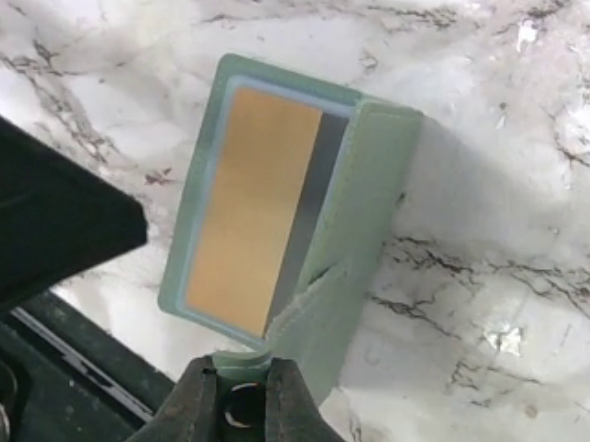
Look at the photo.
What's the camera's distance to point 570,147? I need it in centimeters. 22.0 cm
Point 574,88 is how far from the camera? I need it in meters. 0.220 m
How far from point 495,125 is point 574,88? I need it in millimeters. 25 mm
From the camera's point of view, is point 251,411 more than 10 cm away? yes
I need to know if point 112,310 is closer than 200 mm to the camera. no
